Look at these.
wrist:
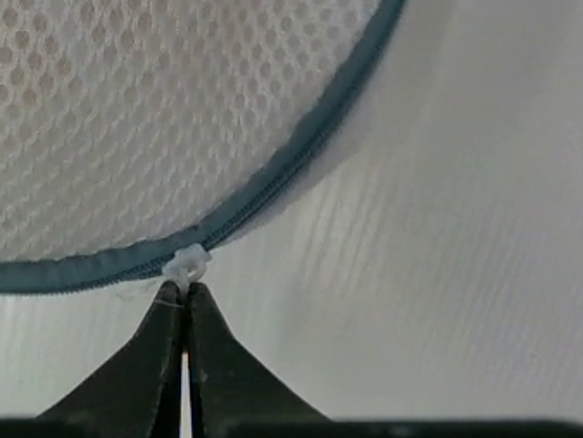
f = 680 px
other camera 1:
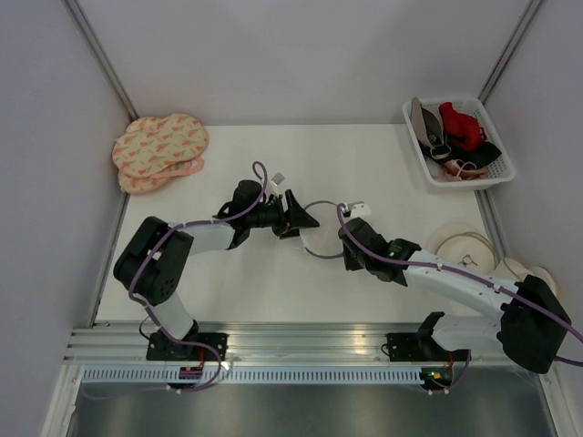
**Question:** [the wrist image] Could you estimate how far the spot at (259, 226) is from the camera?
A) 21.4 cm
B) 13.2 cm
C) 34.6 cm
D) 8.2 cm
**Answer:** A

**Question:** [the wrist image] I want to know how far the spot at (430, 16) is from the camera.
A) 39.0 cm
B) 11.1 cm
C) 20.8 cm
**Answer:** C

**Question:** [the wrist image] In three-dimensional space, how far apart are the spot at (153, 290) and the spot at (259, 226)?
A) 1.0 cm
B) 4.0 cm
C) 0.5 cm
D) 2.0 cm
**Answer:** B

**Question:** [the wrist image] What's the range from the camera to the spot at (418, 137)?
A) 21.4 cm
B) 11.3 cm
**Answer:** A

